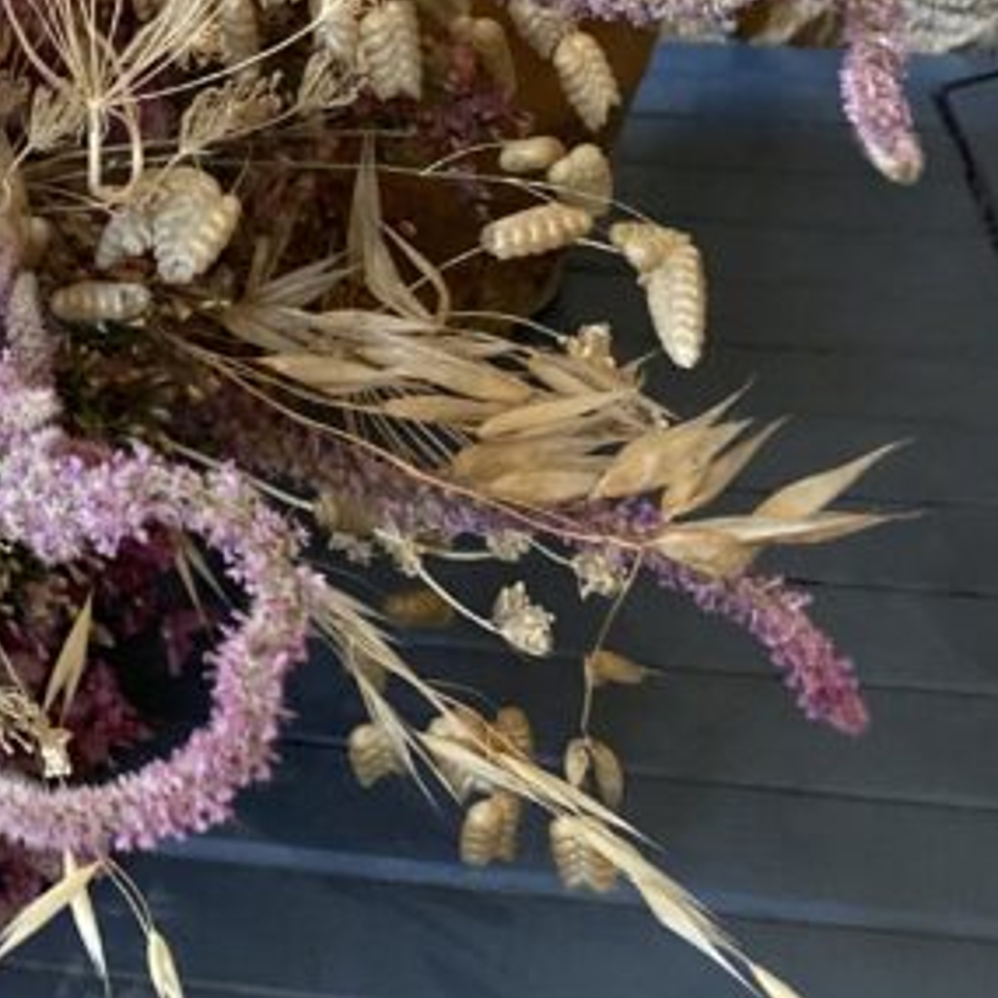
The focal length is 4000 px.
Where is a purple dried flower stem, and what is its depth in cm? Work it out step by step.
Location: (621, 537)
Edges: (257, 418), (866, 698)
Size in the image = sqrt((866 - 257)^2 + (698 - 418)^2) = 670 px
Real size: about 17.7 cm
Depth = focal length * real size / size in the image = 4000 * 17.7 / 670 = 105.7 cm
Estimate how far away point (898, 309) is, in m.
1.378
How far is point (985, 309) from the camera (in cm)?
137.9
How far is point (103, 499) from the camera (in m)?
0.970
